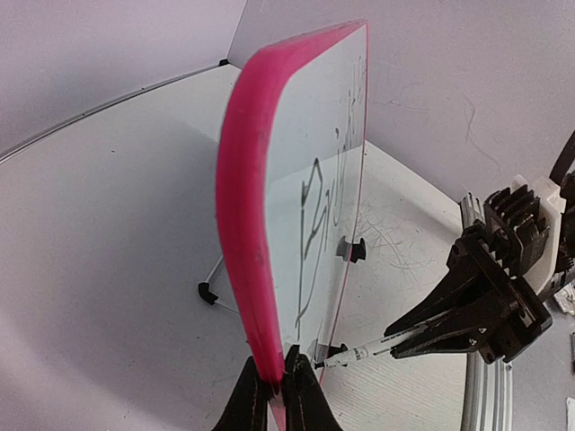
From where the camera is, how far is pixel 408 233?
0.514 meters

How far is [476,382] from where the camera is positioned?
0.325m

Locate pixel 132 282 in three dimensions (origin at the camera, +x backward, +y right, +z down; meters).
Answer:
(-0.281, -0.150, 0.074)

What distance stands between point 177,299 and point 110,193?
162 millimetres

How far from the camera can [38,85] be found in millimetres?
321

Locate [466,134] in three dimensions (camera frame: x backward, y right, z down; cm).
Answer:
(-61.9, 44.3, -17.9)

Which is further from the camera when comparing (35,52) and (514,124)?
(514,124)

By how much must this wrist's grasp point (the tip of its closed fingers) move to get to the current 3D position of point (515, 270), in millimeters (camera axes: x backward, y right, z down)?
(-44, 135, -17)

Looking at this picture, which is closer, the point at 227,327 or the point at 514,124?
the point at 227,327

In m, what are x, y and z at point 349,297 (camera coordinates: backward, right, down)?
(-0.371, 0.089, 0.112)

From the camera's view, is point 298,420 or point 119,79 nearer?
point 298,420

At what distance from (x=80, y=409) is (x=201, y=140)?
41.0 cm

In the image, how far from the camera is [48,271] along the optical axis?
246mm

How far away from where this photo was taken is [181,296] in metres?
0.293

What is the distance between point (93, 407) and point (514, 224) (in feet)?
1.051

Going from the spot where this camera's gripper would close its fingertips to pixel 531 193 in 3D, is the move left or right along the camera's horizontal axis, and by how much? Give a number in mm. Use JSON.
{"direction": "right", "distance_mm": 126}

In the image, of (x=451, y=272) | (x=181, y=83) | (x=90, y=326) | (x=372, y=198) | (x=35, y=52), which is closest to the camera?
(x=451, y=272)

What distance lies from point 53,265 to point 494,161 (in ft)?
2.820

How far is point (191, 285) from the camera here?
0.307 metres

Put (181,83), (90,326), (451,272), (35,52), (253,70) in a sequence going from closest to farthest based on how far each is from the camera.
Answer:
1. (253,70)
2. (451,272)
3. (90,326)
4. (35,52)
5. (181,83)

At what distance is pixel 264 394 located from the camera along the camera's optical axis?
0.073m

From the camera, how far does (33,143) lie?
0.339 m

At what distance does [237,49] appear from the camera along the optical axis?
75.2 centimetres

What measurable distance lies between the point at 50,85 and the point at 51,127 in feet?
0.243

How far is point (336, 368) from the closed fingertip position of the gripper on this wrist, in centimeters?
24.3

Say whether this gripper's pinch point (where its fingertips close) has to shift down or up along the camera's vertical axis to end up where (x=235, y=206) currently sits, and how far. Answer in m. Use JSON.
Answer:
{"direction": "up", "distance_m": 0.052}

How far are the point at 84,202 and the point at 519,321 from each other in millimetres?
440
